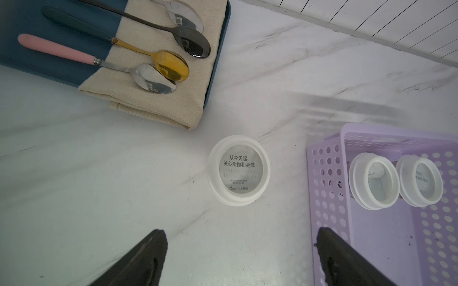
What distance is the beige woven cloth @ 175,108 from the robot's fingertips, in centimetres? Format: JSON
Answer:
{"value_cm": 16.5}
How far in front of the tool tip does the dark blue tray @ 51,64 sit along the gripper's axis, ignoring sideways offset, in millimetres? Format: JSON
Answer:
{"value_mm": 159}
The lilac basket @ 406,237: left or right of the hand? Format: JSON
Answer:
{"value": "right"}
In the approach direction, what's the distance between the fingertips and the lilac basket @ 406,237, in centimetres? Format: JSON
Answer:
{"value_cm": 14.0}
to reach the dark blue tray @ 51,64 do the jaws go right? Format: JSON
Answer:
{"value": false}
